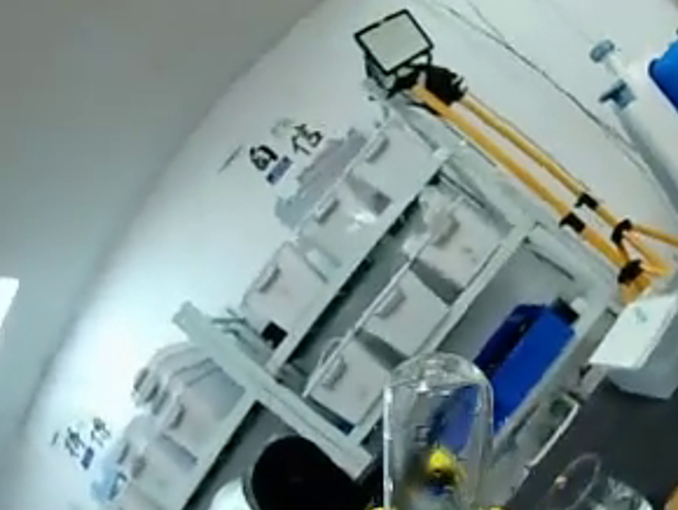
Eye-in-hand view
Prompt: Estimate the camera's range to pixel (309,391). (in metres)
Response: 1.747 m

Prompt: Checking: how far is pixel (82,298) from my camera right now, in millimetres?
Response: 2650 mm

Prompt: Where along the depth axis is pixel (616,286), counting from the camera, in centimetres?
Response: 170.8 cm

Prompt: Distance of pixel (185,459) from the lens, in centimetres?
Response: 192.7 cm

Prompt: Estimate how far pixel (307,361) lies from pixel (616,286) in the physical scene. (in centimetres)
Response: 141.1 cm

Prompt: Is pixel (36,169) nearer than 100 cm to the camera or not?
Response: nope

